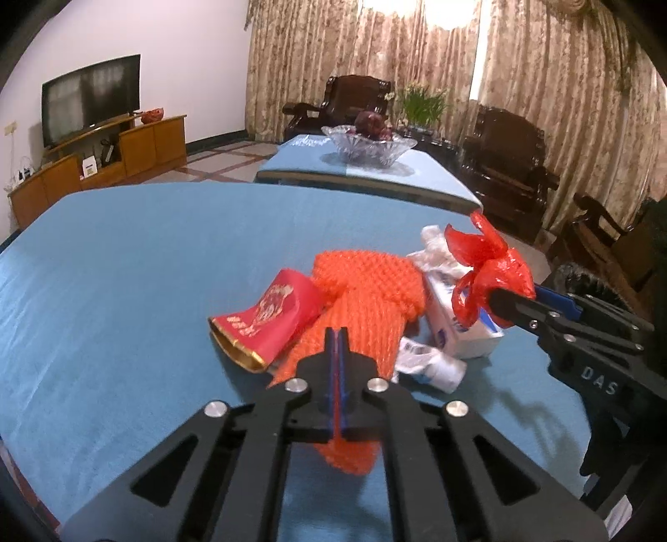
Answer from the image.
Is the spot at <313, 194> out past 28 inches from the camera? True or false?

false

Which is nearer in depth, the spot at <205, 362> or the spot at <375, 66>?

spot at <205, 362>

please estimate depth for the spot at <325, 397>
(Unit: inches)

3.1

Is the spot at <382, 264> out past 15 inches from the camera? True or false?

false

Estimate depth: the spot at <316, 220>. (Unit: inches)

14.9

